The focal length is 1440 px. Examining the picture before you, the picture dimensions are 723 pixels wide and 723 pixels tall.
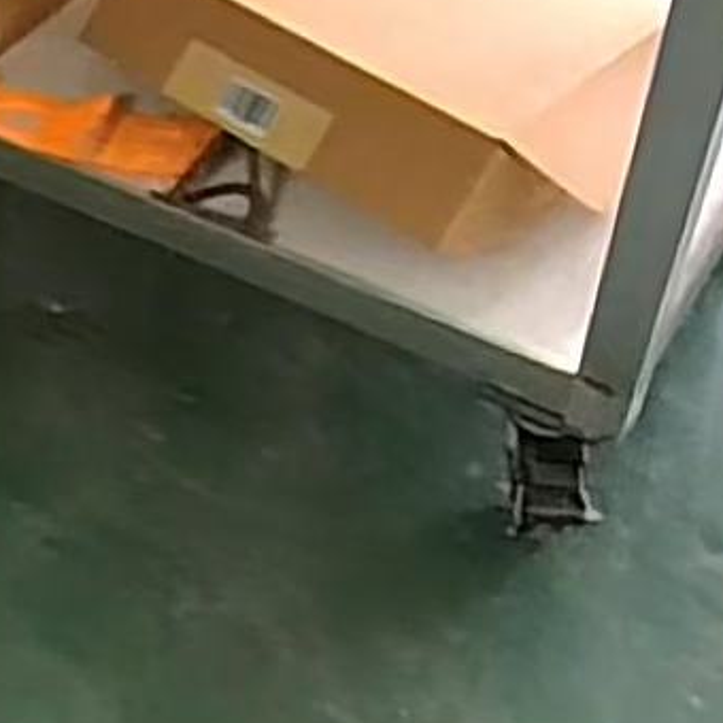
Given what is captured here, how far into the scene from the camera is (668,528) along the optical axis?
103.6cm

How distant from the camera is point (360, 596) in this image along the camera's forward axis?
0.984 meters

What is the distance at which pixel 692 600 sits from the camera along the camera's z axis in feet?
3.278

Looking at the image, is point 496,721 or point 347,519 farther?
point 347,519

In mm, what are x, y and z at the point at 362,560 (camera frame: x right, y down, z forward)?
(1, 139, 1004)

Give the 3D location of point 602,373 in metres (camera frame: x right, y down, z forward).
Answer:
(0.153, 0.008, 0.936)

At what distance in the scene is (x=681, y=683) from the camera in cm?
95.0

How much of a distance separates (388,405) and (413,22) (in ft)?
0.917

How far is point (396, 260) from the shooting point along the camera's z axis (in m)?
1.018

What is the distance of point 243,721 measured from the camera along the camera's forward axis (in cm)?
91.8

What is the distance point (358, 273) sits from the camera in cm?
102.4

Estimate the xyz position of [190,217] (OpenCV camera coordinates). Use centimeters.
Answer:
(-12.3, -10.2, 104.3)

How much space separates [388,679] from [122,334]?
380mm

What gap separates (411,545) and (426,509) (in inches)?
1.35

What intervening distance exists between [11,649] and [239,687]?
0.160 m

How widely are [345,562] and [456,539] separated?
0.081 meters

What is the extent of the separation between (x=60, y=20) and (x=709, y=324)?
0.572 meters

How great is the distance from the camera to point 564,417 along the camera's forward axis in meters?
0.968

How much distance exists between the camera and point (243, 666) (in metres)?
0.944
